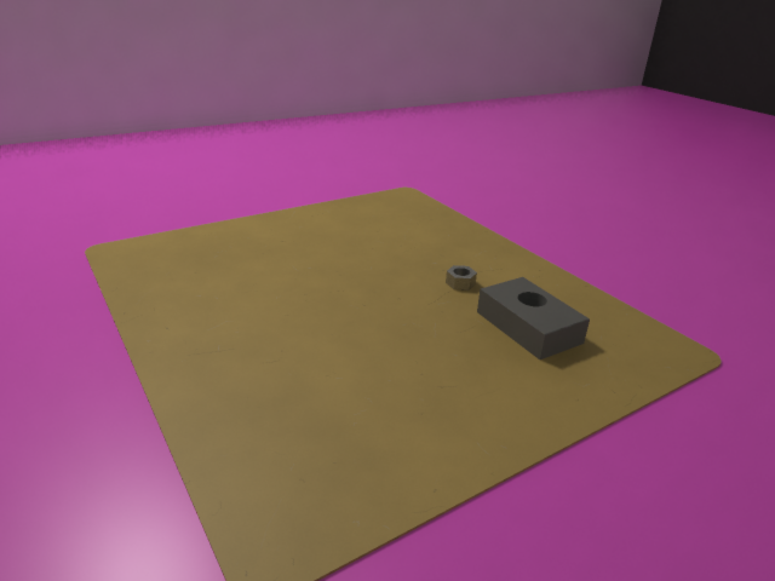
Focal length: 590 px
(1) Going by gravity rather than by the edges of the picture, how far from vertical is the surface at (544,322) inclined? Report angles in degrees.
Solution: 90 deg.
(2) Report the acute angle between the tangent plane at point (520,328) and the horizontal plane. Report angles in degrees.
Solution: 90 deg.
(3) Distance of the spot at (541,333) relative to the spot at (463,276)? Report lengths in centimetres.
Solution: 9.1 cm.
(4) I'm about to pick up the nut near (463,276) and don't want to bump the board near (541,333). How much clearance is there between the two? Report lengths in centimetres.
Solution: 2.6 cm.
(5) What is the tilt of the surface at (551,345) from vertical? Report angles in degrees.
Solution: 0 deg.
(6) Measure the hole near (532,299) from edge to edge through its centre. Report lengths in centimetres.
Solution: 1.9 cm.
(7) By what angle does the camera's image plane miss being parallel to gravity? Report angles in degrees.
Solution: 30 deg.
